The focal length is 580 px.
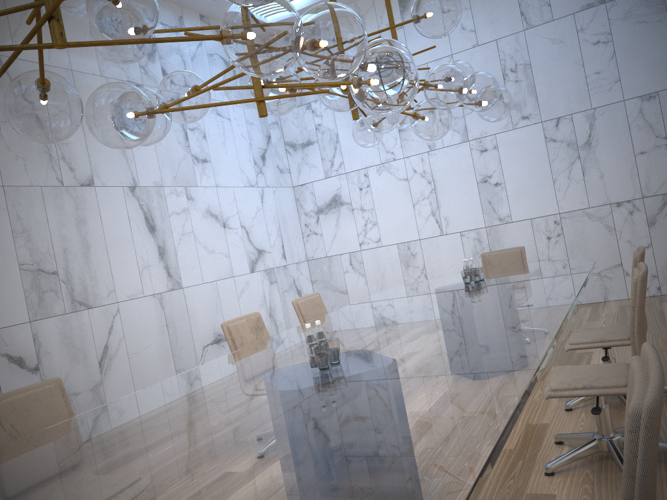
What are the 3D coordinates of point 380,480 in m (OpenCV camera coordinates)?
(0.11, 0.54, 1.34)

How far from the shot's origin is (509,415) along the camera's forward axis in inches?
63.4

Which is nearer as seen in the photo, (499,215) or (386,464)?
(386,464)

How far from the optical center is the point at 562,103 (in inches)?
299

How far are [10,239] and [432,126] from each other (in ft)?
12.7

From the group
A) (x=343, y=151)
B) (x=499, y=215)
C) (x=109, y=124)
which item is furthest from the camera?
(x=343, y=151)

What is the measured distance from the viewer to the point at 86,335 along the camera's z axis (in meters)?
5.70

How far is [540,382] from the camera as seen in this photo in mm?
4648

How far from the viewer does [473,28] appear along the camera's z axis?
26.4 ft

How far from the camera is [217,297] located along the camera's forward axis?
750cm

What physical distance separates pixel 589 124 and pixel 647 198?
1.19 metres

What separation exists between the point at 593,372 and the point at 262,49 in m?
2.43

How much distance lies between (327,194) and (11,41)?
496cm

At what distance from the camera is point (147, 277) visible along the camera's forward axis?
6518 millimetres

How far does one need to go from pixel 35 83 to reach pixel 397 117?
8.28 ft

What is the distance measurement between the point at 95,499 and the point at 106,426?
885 mm

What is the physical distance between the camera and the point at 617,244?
24.5 feet

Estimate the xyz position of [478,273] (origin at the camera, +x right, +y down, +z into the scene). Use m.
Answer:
(1.29, 0.21, 5.13)

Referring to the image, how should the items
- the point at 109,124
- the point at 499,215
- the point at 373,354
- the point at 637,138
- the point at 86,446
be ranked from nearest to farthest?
1. the point at 86,446
2. the point at 109,124
3. the point at 373,354
4. the point at 637,138
5. the point at 499,215

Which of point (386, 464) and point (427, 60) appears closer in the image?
point (386, 464)

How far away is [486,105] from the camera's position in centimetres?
406

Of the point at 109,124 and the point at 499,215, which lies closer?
the point at 109,124

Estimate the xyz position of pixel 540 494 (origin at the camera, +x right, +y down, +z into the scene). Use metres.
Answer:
(1.02, 1.20, 2.84)
